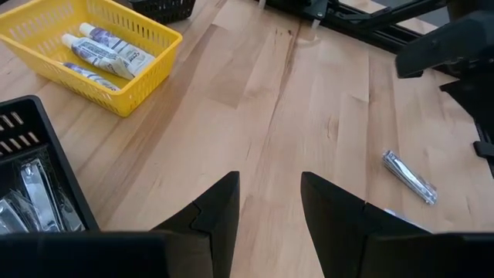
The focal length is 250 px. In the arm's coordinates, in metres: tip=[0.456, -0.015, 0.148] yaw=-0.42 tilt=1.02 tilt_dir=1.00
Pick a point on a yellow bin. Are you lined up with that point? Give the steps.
Yellow bin: pixel (35, 24)
Spot straight below the gripper: (222, 259)
Error right in the image ≈ -0.228 m
Error up in the image ≈ 0.211 m
Image right, in the arm's axes = (cos(yaw), sin(yaw)) = (cos(-0.42), sin(-0.42)) = (0.913, -0.408)
Image up, in the arm's axes = (-sin(yaw), cos(yaw)) = (0.408, 0.913)
Move = error right × image right + error up × image up = -0.228 × (0.913, -0.408) + 0.211 × (0.408, 0.913) = (-0.122, 0.286) m
Target = tip + move = (0.456, -0.015) + (-0.122, 0.286) = (0.334, 0.271) m
Length of the move = √((-0.122)² + 0.286²) = 0.311 m
Lined up (within 0.02 m)? 0.311 ≥ 0.02, so no
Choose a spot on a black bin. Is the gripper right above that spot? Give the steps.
Black bin: pixel (28, 136)
Spot straight below the gripper: (222, 259)
Error right in the image ≈ -0.190 m
Error up in the image ≈ 0.088 m
Image right, in the arm's axes = (cos(yaw), sin(yaw)) = (cos(-0.42), sin(-0.42)) = (0.913, -0.408)
Image up, in the arm's axes = (-sin(yaw), cos(yaw)) = (0.408, 0.913)
Move = error right × image right + error up × image up = -0.190 × (0.913, -0.408) + 0.088 × (0.408, 0.913) = (-0.138, 0.158) m
Target = tip + move = (0.456, -0.015) + (-0.138, 0.158) = (0.318, 0.143) m
Length of the move = √((-0.138)² + 0.158²) = 0.210 m
Lined up (within 0.02 m)? 0.210 ≥ 0.02, so no
